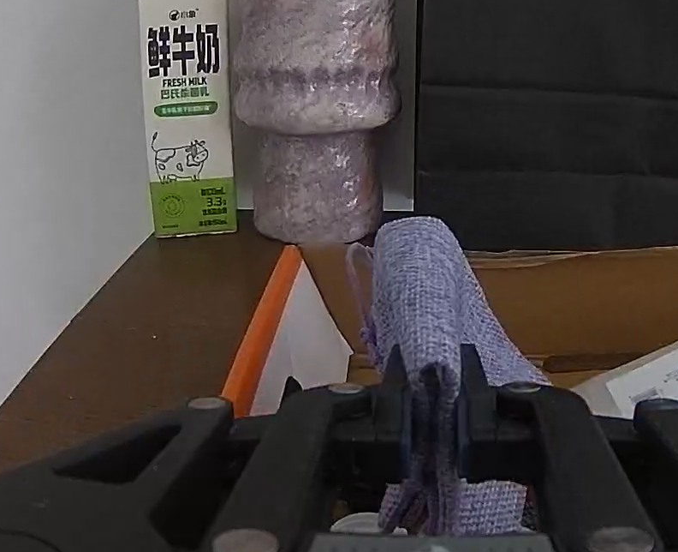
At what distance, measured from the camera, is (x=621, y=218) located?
470 millimetres

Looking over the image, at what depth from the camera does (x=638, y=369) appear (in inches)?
7.87

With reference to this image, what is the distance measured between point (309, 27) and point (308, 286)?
21.3 centimetres

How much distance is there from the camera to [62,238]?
664mm

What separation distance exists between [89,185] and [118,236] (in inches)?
2.42

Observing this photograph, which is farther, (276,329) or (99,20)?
(99,20)

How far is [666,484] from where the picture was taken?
0.07 m

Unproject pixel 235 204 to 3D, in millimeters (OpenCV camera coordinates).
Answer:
(-87, -59, 532)

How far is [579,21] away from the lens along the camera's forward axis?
42.0 cm

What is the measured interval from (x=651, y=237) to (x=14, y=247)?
66.4 centimetres

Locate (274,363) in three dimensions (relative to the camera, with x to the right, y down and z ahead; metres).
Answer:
(-0.025, 0.033, 0.244)

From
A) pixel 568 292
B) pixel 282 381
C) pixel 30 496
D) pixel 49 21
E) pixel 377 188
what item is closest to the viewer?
pixel 30 496

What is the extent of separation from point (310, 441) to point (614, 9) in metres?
0.44

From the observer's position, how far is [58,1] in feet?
1.83

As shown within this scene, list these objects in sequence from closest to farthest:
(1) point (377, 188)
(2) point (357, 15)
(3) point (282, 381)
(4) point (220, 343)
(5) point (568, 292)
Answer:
(3) point (282, 381) → (5) point (568, 292) → (4) point (220, 343) → (2) point (357, 15) → (1) point (377, 188)

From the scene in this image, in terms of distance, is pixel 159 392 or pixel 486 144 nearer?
pixel 159 392

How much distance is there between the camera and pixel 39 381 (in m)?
0.34

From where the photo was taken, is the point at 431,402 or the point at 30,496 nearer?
the point at 30,496

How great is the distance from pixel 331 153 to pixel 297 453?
16.47 inches

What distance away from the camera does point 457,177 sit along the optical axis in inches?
18.58

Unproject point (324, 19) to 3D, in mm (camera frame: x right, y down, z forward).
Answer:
(-14, -179, 427)

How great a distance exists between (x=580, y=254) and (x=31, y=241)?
1.965ft

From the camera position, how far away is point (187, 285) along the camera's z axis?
0.46 metres
